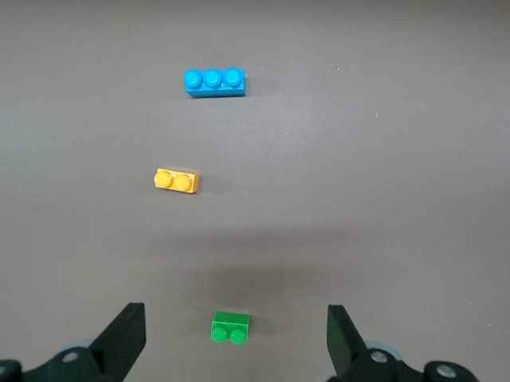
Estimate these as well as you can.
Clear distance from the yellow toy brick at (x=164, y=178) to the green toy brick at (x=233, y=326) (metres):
0.217 m
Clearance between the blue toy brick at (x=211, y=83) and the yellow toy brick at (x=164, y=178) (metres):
0.124 m
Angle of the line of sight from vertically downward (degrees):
5 degrees
